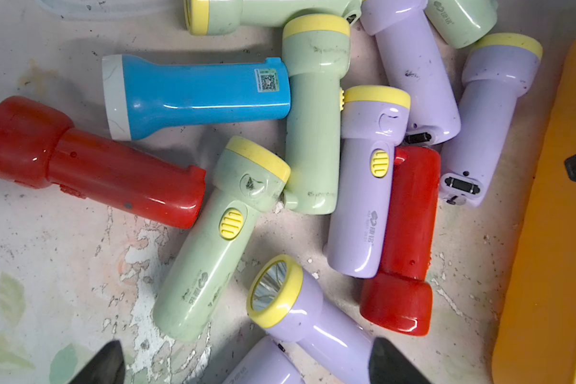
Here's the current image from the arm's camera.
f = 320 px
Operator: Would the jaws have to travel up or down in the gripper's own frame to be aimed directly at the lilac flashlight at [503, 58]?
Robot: It's up.
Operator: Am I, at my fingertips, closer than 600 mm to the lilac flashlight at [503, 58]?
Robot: Yep
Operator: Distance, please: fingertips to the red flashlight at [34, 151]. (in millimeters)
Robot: Estimated at 153 mm.
